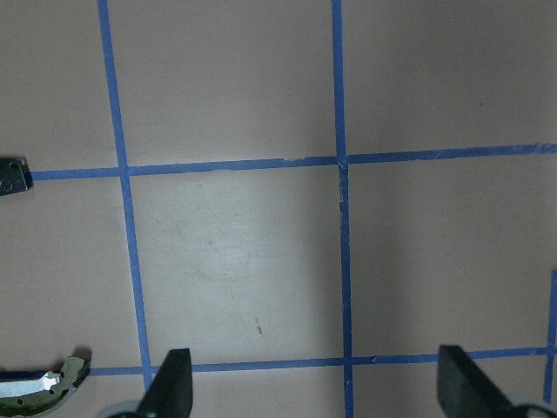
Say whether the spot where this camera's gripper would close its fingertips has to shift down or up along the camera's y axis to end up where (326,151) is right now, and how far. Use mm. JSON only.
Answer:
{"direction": "up", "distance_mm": 121}

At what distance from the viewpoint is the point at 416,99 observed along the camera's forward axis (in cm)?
42.7

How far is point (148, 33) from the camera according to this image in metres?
0.418

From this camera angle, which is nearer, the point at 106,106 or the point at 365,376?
the point at 106,106

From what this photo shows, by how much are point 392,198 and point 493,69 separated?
17.0 centimetres

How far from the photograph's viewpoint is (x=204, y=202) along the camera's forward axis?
0.449m

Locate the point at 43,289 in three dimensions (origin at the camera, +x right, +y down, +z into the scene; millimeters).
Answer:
(-277, 92, 469)

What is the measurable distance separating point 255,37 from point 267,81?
1.80 inches

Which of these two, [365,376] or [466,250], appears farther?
[365,376]

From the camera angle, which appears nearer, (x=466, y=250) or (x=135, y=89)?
(x=135, y=89)

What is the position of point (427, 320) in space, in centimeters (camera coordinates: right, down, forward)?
(17.2, 12.8, 47.2)

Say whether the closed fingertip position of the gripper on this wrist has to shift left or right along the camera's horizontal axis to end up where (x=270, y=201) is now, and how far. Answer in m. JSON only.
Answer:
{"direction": "left", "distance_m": 0.024}

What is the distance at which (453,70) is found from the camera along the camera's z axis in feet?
1.383

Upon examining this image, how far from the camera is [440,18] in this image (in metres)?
0.413

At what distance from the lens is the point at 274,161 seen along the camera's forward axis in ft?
1.446

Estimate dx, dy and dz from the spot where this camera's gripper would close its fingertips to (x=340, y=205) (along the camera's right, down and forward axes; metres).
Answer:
(0.054, -0.063, 0.289)

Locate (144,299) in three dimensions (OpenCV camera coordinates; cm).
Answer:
(-15.9, 10.3, 47.0)

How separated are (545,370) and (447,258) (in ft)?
0.621

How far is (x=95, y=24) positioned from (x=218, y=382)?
16.66 inches

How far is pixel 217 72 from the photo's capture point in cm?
42.4

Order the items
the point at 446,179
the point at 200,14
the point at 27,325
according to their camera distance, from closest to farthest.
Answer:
the point at 200,14 → the point at 446,179 → the point at 27,325

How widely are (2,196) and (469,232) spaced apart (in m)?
0.519

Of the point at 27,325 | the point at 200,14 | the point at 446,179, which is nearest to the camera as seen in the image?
the point at 200,14

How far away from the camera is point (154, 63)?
0.423 m

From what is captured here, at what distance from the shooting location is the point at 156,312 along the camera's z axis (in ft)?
1.553

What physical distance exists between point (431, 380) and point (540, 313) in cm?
14.8

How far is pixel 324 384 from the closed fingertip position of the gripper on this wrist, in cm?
36.4
